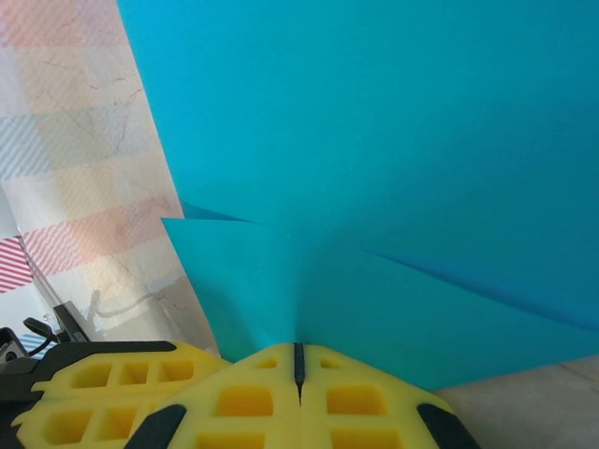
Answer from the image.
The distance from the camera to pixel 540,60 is 4.1 centimeters.
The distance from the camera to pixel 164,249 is 14.1 centimeters.
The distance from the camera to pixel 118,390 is 10.3 centimeters.
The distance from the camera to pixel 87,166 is 17.9 centimeters.
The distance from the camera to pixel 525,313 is 5.1 centimeters.
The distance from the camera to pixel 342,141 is 6.3 centimeters.
